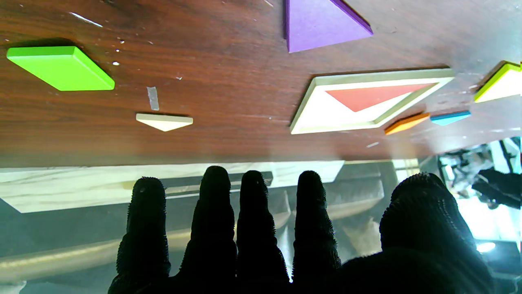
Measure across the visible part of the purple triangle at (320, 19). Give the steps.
Actual size ≈ 5.0 cm
Edges: (286, 26), (356, 13)
Size in the image = √((356 - 286)² + (26 - 13)²) = 71 px
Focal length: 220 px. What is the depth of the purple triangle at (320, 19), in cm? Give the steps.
Depth = focal length × actual size / size in the image = 220 × 5.0 / 71 = 15.5 cm
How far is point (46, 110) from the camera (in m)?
0.253
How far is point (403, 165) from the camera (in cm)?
98.6
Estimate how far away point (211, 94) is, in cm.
25.6
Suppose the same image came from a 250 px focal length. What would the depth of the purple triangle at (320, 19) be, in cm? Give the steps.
Depth = focal length × actual size / size in the image = 250 × 5.0 / 71 = 17.6 cm
